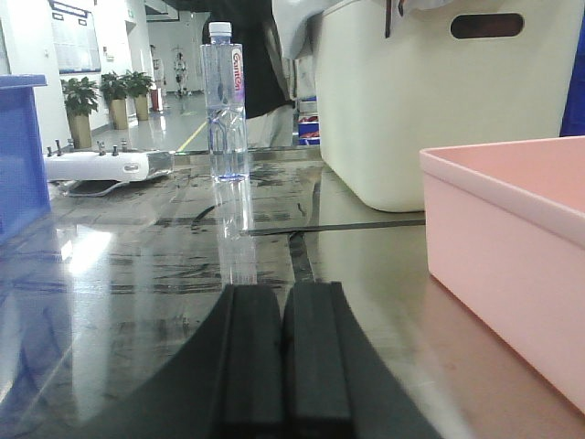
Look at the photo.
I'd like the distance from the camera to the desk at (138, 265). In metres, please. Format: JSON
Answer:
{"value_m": 0.40}
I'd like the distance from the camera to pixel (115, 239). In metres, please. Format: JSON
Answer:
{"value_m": 0.47}
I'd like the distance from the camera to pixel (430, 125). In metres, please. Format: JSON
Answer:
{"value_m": 0.46}
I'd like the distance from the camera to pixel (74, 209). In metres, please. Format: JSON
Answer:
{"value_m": 0.56}
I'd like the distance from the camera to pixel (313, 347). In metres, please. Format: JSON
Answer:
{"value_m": 0.08}
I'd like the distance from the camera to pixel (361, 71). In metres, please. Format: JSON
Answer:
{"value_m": 0.47}
